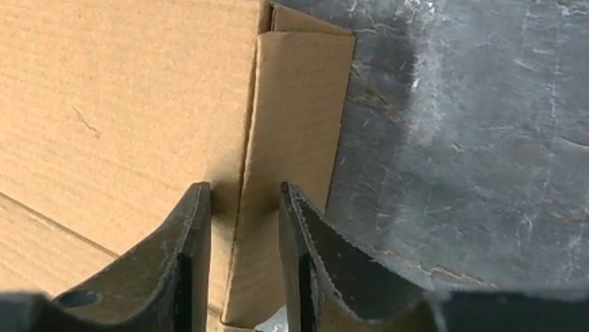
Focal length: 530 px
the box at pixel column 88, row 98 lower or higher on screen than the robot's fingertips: Higher.
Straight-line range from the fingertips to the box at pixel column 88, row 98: 0.065 meters.
